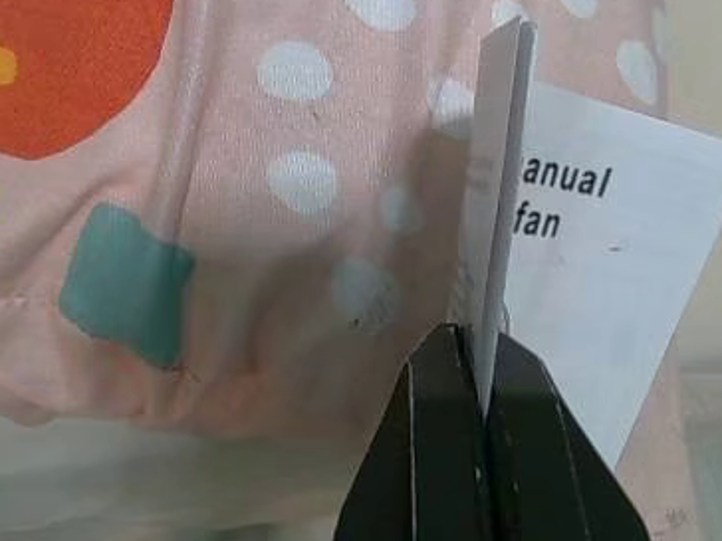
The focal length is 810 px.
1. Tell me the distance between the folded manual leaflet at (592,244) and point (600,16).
71 millimetres.
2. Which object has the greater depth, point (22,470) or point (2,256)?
Point (22,470).
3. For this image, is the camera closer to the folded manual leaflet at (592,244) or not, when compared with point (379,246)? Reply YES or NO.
YES.
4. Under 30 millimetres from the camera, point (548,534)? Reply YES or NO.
NO.
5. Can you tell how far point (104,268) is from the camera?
170 millimetres.
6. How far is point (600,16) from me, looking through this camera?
184 millimetres.
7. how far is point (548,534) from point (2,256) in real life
140 millimetres.
